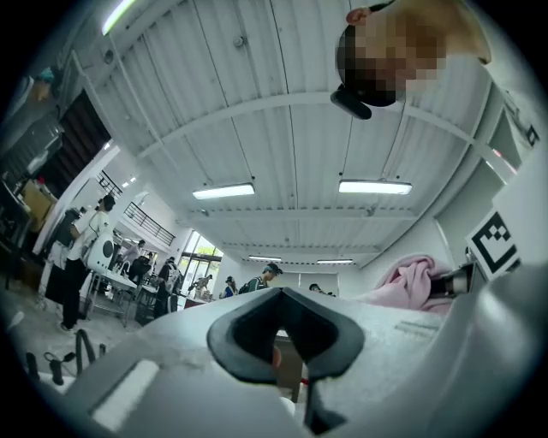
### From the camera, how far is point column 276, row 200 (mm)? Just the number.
2483

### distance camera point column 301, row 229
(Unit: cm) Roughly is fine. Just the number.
323

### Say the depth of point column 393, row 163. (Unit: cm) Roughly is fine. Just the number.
147

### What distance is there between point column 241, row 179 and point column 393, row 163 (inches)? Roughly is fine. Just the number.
97

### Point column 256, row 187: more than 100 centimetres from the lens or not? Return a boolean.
true

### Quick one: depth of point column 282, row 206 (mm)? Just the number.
2612

